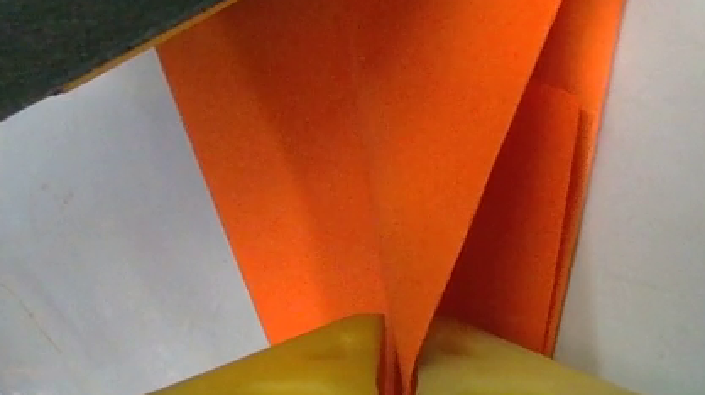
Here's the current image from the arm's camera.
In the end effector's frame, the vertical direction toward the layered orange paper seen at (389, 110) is up.
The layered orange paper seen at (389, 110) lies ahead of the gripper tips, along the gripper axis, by 1.8 cm.
